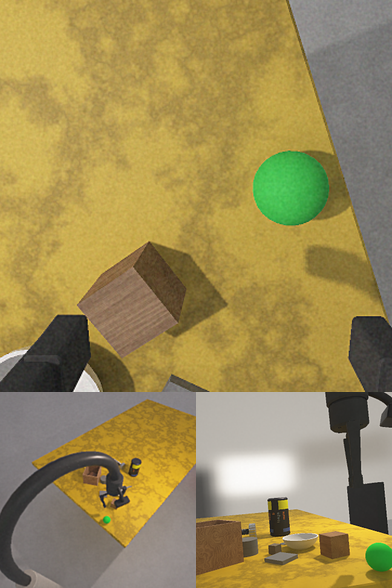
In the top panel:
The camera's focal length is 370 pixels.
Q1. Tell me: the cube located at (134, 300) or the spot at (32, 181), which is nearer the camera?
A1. the cube located at (134, 300)

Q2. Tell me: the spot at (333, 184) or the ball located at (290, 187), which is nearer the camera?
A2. the ball located at (290, 187)

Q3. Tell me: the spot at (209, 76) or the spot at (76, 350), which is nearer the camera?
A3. the spot at (76, 350)

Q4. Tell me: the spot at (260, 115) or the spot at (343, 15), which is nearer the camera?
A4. the spot at (260, 115)

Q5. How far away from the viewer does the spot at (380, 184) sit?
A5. about 35.5 inches

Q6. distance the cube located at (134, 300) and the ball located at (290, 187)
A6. about 4.2 inches

